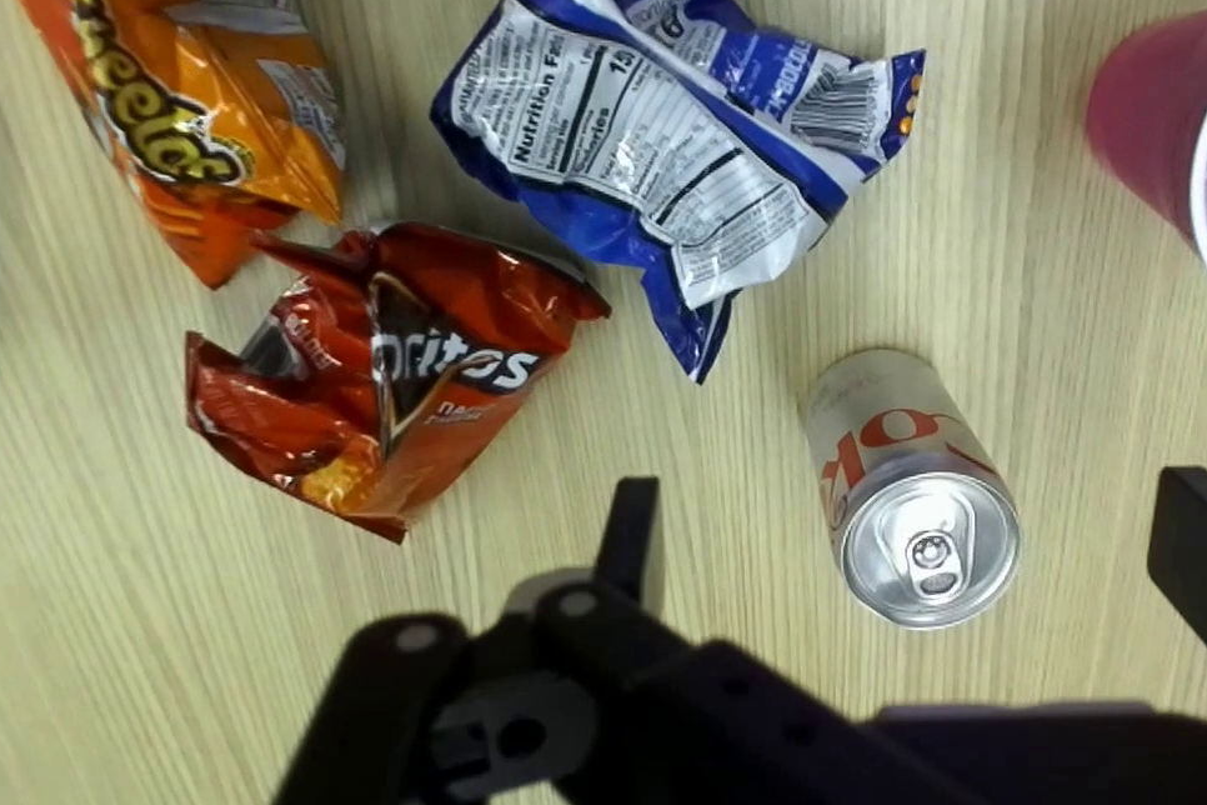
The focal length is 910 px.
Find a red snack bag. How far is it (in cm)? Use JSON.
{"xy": [404, 349], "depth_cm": 28.1}
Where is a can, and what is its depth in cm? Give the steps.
Pixel: (925, 536)
Edges: (825, 515), (989, 460)
Apparent size = sqrt((989 - 825)^2 + (515 - 460)^2) = 173 px
Physical size: about 5.2 cm
Depth = focal length * physical size / apparent size = 910 * 5.2 / 173 = 27.4 cm
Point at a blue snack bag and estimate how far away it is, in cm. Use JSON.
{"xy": [681, 133], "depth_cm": 27.7}
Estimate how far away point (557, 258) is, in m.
0.34
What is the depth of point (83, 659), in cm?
40.7
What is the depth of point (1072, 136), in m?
0.32
